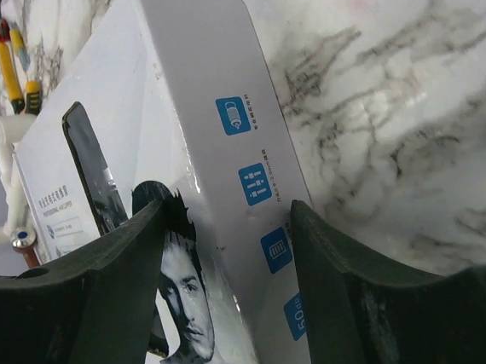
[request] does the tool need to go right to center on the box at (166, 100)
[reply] No
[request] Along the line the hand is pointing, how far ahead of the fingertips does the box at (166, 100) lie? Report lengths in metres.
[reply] 0.019
